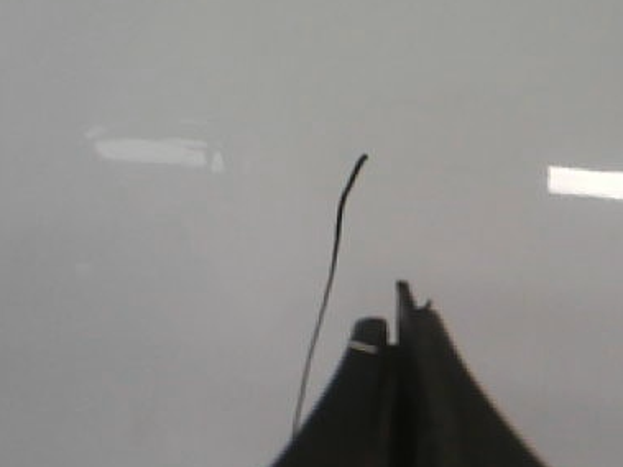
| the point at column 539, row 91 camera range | 38.7 cm |
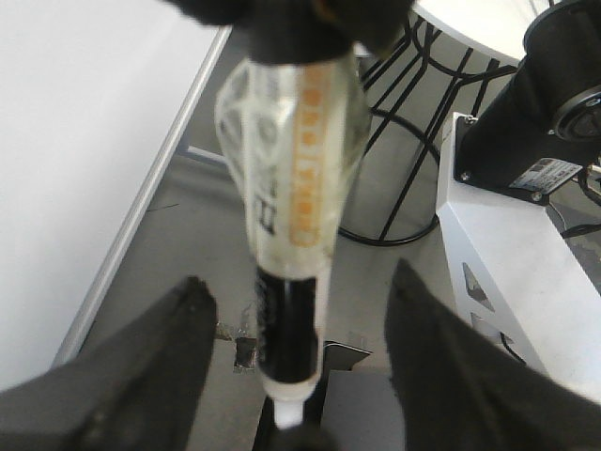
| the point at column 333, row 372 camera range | 90.8 cm |
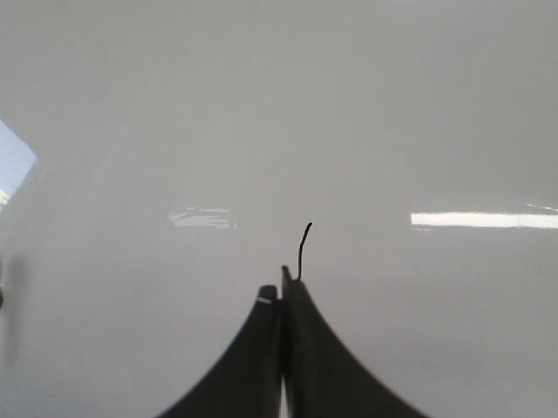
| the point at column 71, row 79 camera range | 57.5 cm |
